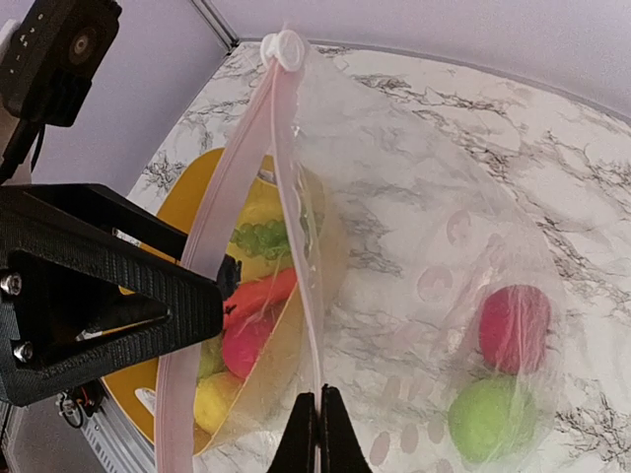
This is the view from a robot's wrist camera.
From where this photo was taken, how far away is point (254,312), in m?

Approx. 0.368m.

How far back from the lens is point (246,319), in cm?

Approx. 35.7cm.

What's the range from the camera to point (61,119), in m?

Approx. 0.101m.

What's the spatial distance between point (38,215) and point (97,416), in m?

Approx. 0.577m.

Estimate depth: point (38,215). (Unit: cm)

Approx. 7.1cm.

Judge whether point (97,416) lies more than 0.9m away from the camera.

No.

